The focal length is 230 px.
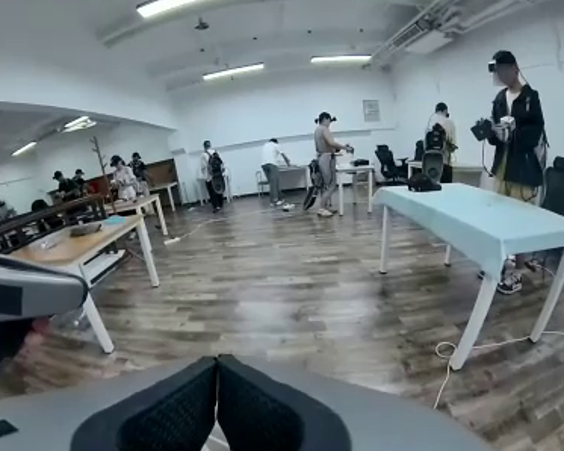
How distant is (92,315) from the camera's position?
1.04m

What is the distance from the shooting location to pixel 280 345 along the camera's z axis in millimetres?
1310

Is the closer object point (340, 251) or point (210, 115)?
point (340, 251)

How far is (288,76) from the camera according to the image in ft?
17.61

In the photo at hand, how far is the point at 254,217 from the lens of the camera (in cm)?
419.9

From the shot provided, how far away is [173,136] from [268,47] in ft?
10.42

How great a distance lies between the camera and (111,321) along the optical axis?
1.43 metres

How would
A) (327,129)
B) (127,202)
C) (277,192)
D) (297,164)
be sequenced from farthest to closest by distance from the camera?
(297,164) → (277,192) → (327,129) → (127,202)

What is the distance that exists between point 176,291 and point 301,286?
1150 millimetres

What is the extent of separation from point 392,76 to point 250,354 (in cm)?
698.0

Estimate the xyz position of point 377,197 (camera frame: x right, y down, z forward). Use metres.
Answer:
(0.828, -0.243, 2.008)

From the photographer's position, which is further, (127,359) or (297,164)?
(297,164)

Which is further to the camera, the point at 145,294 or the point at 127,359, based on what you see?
the point at 145,294

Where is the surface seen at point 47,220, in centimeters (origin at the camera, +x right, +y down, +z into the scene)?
(-395.3, -17.8, 261.2)

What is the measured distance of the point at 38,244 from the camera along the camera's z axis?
118.2cm

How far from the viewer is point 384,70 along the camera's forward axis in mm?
5434

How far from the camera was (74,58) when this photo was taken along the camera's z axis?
65.30 inches

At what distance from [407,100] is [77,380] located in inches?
283.44

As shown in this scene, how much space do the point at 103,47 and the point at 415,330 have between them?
4760 millimetres

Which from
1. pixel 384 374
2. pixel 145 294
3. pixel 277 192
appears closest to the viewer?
pixel 384 374

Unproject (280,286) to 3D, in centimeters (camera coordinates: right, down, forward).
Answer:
(-0.2, 52.7, 195.2)

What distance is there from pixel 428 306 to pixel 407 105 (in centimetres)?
532.2

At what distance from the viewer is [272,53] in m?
4.33
